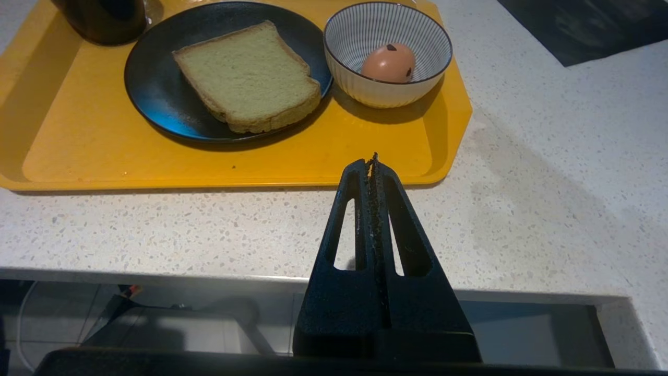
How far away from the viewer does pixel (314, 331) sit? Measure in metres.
About 0.07 m from the camera.
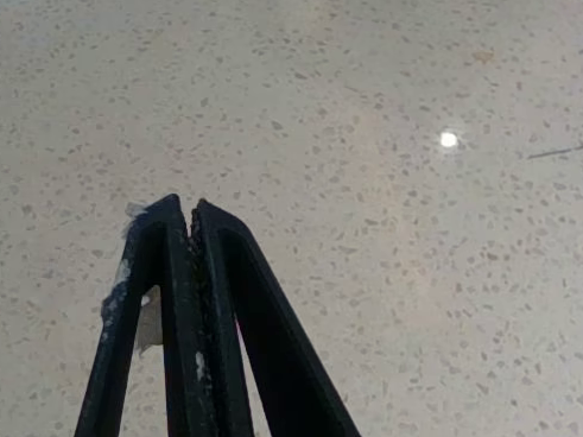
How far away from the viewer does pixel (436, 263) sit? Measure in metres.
About 0.31 m from the camera.
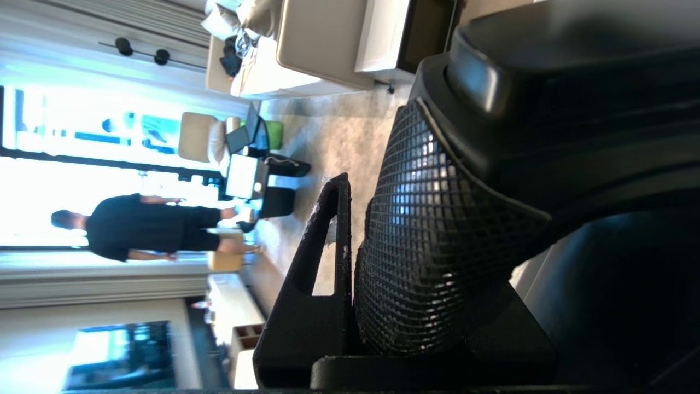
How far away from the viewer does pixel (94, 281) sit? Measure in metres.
About 3.95 m from the camera.
